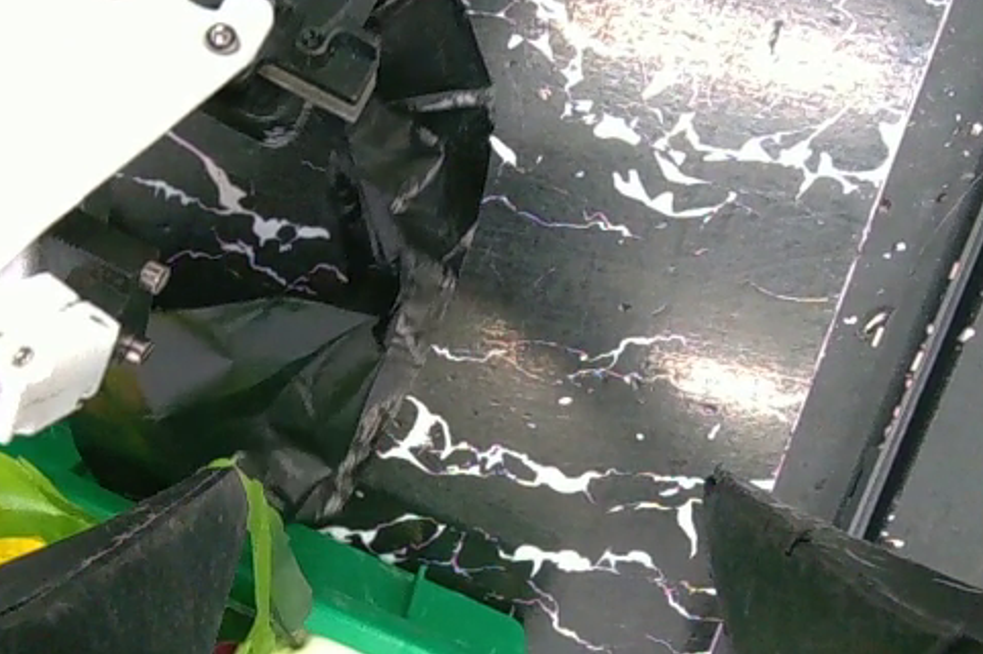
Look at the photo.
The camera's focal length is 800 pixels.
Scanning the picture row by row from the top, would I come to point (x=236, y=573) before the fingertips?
No.
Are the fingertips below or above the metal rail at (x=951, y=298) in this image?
Below.
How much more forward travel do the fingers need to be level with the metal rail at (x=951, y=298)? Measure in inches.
4.4 inches.
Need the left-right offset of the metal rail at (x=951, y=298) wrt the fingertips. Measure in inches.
Right: 6.3 inches.
